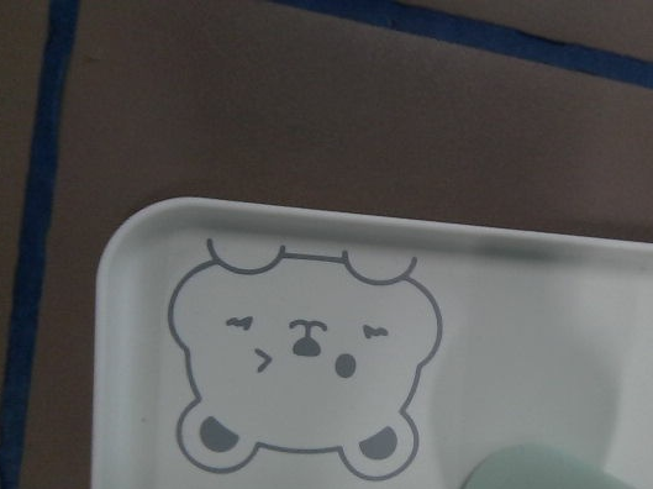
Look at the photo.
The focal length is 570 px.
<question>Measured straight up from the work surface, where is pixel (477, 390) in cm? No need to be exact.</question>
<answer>about 0cm</answer>
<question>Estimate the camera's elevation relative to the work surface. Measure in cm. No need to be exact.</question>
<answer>about 22cm</answer>
